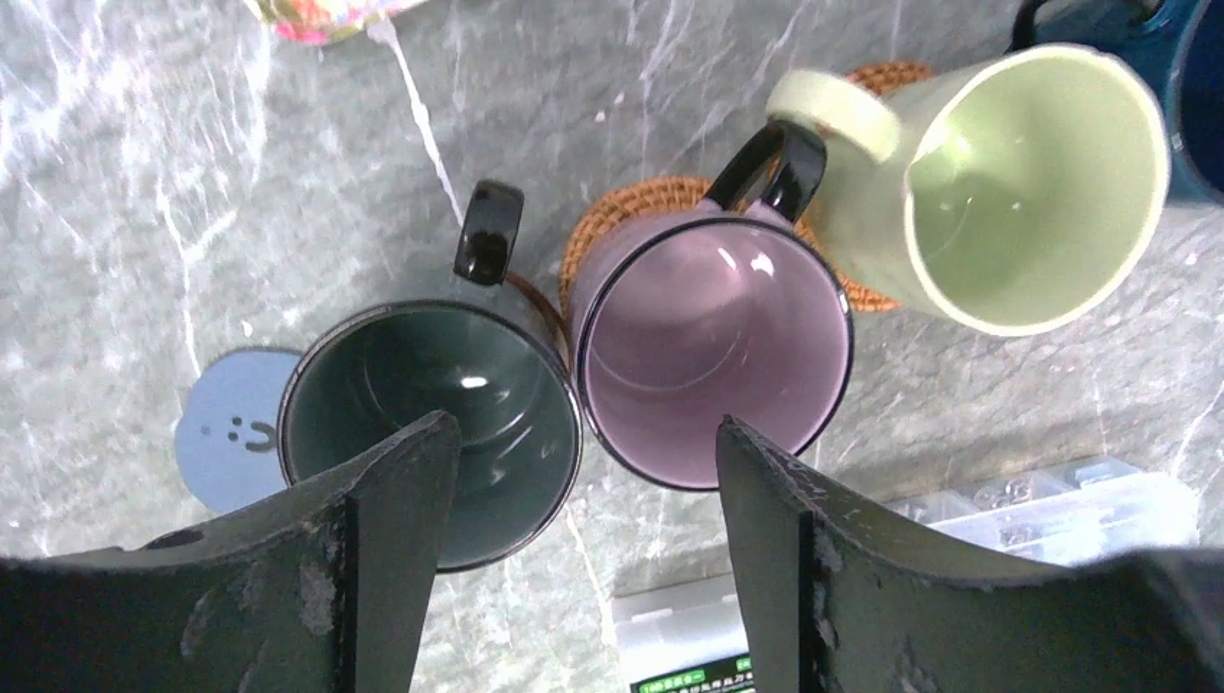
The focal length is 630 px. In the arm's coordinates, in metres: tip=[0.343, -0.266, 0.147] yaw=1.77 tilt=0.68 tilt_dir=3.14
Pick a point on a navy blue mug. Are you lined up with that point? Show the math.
Navy blue mug: at (1162, 35)
Spot straight below the gripper: (569, 379)
Offset right in the image ≈ 0.193 m
Offset up in the image ≈ 0.106 m
Image right, in the arm's axes = (cos(yaw), sin(yaw)) = (cos(1.77), sin(1.77)) = (-0.198, 0.980)
Image up, in the arm's axes = (-sin(yaw), cos(yaw)) = (-0.980, -0.198)
Move = offset right × image right + offset up × image up = 0.193 × (-0.198, 0.980) + 0.106 × (-0.980, -0.198) = (-0.142, 0.168) m
Goal = tip + move = (0.343, -0.266) + (-0.142, 0.168) = (0.201, -0.098) m
Distance to move = √((-0.142)² + 0.168²) = 0.220 m
Lined up (within 0.02 m)? 0.220 ≥ 0.02, so no
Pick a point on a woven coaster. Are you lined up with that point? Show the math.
Woven coaster: at (660, 195)
Spot straight below the gripper: (569, 379)
Offset right in the image ≈ 0.048 m
Offset up in the image ≈ 0.056 m
Image right, in the arm's axes = (cos(yaw), sin(yaw)) = (cos(1.77), sin(1.77)) = (-0.198, 0.980)
Image up, in the arm's axes = (-sin(yaw), cos(yaw)) = (-0.980, -0.198)
Move = offset right × image right + offset up × image up = 0.048 × (-0.198, 0.980) + 0.056 × (-0.980, -0.198) = (-0.064, 0.036) m
Goal = tip + move = (0.343, -0.266) + (-0.064, 0.036) = (0.279, -0.230) m
Distance to move = √((-0.064)² + 0.036²) = 0.073 m
Lined up (within 0.02 m)? 0.073 ≥ 0.02, so no
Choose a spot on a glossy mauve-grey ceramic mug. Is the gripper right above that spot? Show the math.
Glossy mauve-grey ceramic mug: at (712, 335)
Spot straight below the gripper: (569, 379)
Offset right in the image ≈ 0.072 m
Offset up in the image ≈ -0.004 m
Image right, in the arm's axes = (cos(yaw), sin(yaw)) = (cos(1.77), sin(1.77)) = (-0.198, 0.980)
Image up, in the arm's axes = (-sin(yaw), cos(yaw)) = (-0.980, -0.198)
Move = offset right × image right + offset up × image up = 0.072 × (-0.198, 0.980) + (-0.004) × (-0.980, -0.198) = (-0.010, 0.071) m
Goal = tip + move = (0.343, -0.266) + (-0.010, 0.071) = (0.333, -0.195) m
Distance to move = √((-0.010)² + 0.071²) = 0.072 m
Lined up (within 0.02 m)? 0.072 ≥ 0.02, so no
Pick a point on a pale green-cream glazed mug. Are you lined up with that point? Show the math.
Pale green-cream glazed mug: at (996, 184)
Spot straight below the gripper: (569, 379)
Offset right in the image ≈ 0.183 m
Offset up in the image ≈ 0.062 m
Image right, in the arm's axes = (cos(yaw), sin(yaw)) = (cos(1.77), sin(1.77)) = (-0.198, 0.980)
Image up, in the arm's axes = (-sin(yaw), cos(yaw)) = (-0.980, -0.198)
Move = offset right × image right + offset up × image up = 0.183 × (-0.198, 0.980) + 0.062 × (-0.980, -0.198) = (-0.097, 0.167) m
Goal = tip + move = (0.343, -0.266) + (-0.097, 0.167) = (0.246, -0.099) m
Distance to move = √((-0.097)² + 0.167²) = 0.193 m
Lined up (within 0.02 m)? 0.193 ≥ 0.02, so no
